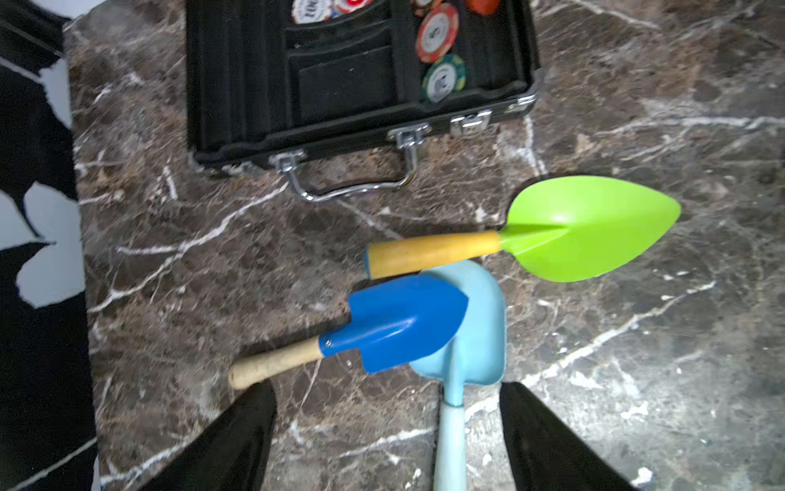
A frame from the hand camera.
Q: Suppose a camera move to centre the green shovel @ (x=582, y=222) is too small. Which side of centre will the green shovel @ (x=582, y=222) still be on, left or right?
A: right
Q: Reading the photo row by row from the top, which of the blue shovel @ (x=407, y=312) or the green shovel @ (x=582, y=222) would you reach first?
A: the green shovel
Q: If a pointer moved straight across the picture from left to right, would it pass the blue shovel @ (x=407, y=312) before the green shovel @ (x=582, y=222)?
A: yes
